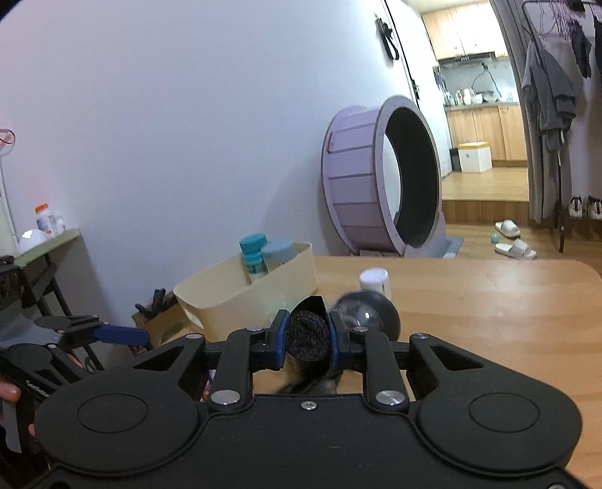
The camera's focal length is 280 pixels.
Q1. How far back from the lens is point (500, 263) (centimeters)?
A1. 34.1 centimeters

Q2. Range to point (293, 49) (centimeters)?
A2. 113.7 centimeters

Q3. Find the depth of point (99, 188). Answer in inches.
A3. 26.4 inches

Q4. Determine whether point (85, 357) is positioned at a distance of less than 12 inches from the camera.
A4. No

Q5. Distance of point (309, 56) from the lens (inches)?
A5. 47.8 inches

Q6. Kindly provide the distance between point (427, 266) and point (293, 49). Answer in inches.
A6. 50.5 inches

